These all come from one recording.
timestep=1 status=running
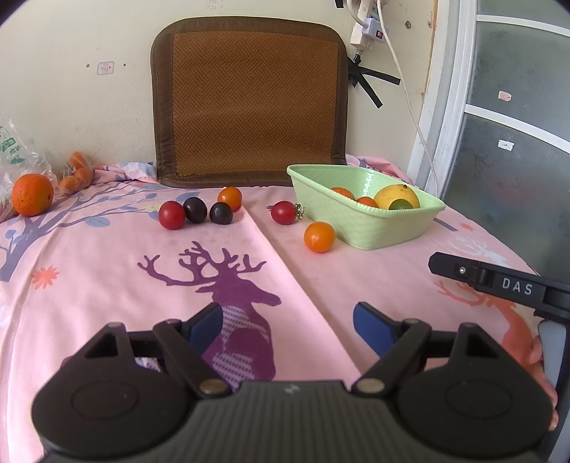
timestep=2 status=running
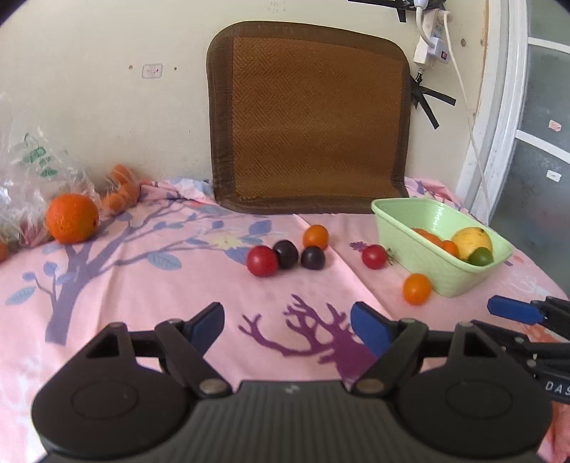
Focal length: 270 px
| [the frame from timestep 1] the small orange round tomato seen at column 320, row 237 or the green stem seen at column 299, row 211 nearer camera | The small orange round tomato |
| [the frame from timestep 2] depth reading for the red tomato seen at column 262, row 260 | 24.0 cm |
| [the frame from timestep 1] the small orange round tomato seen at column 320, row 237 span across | 3.1 cm |
